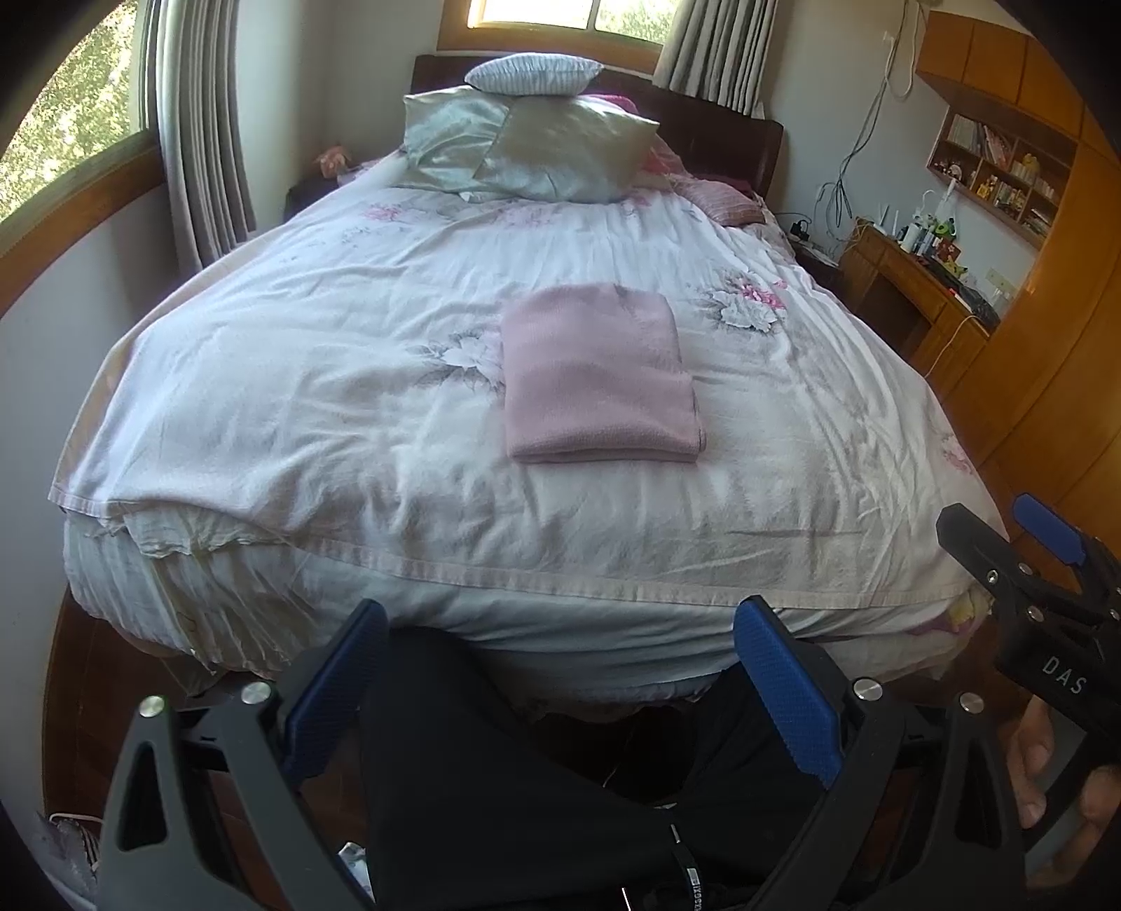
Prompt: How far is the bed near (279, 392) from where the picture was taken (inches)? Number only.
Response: 15.4

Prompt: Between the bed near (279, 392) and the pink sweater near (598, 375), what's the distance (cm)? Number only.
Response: 35.4

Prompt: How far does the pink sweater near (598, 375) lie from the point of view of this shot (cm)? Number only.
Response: 45.7

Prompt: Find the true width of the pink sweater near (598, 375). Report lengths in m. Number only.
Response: 0.215

